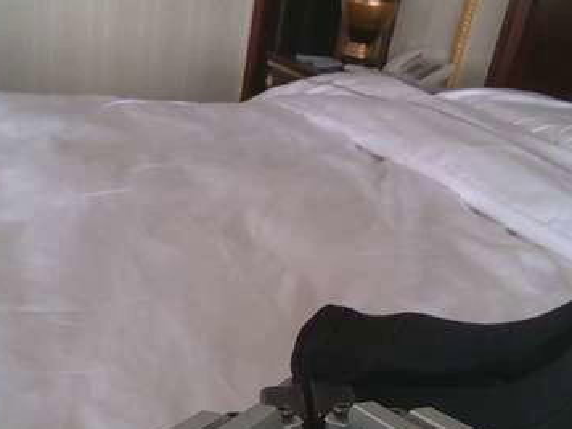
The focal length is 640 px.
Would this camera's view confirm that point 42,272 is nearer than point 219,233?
Yes

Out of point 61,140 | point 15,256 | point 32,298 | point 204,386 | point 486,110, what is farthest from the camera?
point 486,110

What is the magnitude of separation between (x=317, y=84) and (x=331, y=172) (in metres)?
0.676

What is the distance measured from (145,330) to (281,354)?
0.413 feet

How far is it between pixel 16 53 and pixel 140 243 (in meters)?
2.718

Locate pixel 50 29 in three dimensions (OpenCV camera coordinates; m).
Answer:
(-1.147, -0.898, 3.097)

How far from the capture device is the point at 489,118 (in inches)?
55.30

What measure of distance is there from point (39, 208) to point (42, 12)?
2631 millimetres

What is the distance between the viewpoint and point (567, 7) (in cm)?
195.6

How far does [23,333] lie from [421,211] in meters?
0.647

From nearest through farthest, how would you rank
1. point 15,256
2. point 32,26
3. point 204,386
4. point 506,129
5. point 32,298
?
1. point 204,386
2. point 32,298
3. point 15,256
4. point 506,129
5. point 32,26

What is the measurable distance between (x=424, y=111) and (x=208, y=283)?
86.6cm

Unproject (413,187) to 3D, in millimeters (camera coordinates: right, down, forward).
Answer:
(219, -46, 1100)

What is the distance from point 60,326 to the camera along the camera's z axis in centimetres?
54.8

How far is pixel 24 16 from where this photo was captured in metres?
3.015

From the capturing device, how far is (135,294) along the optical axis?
24.42 inches

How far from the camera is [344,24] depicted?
8.161 feet

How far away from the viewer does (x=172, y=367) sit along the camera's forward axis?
0.524 metres

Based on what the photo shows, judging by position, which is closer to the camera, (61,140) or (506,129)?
(61,140)

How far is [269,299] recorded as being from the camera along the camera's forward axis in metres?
0.653

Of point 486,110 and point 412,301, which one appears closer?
point 412,301

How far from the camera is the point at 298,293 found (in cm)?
67.6

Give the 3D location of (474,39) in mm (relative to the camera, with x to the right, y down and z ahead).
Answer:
(666, -616, 2290)
